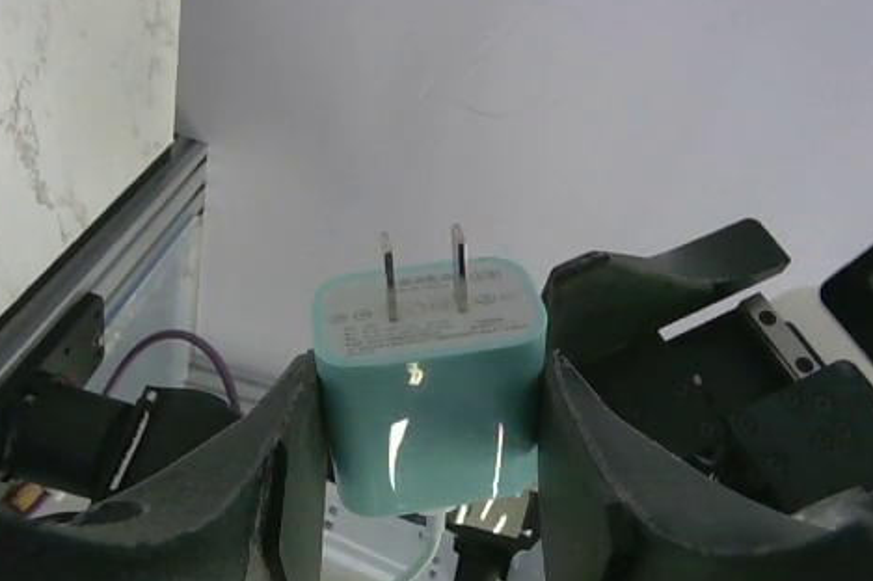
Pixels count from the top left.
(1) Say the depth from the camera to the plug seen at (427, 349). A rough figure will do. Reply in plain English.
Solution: The plug seen at (427, 349) lies at roughly 5 in from the camera.
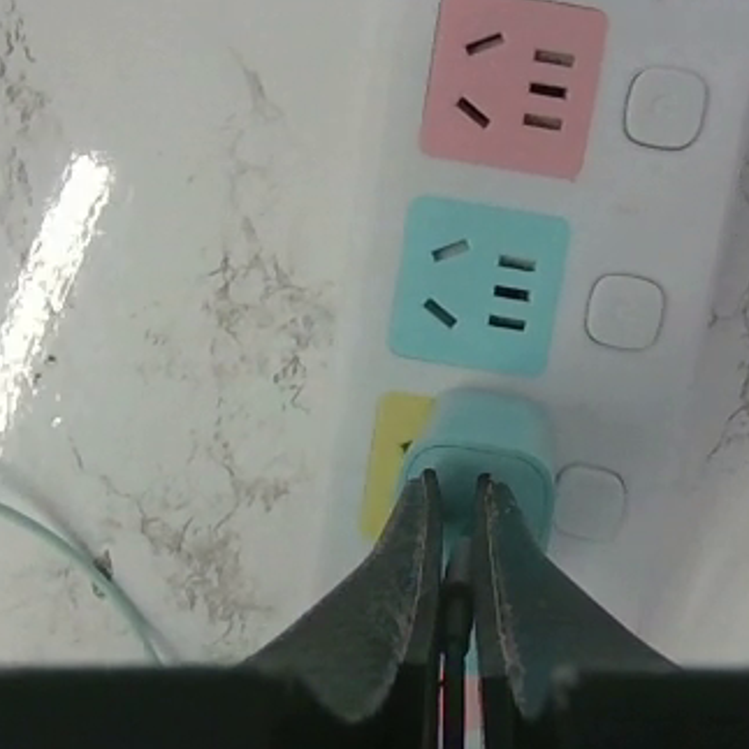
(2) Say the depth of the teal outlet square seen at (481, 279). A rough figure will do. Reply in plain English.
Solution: The teal outlet square seen at (481, 279) lies at roughly 9 in from the camera.
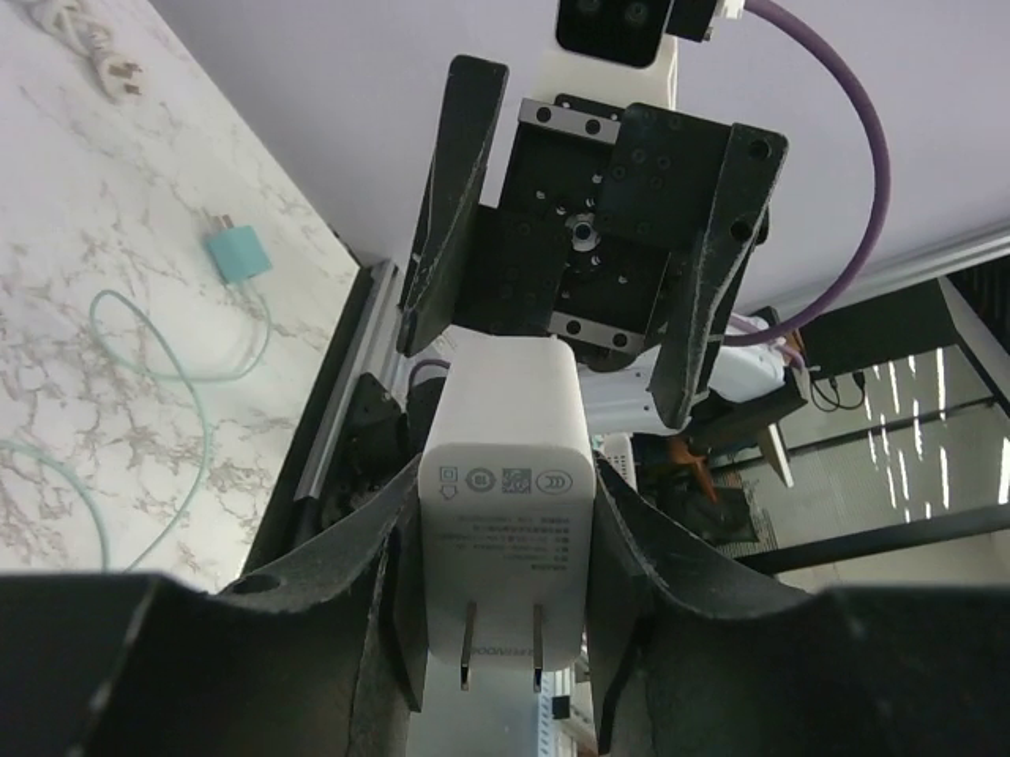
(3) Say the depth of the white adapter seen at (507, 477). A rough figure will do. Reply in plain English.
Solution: The white adapter seen at (507, 477) lies at roughly 4 in from the camera.
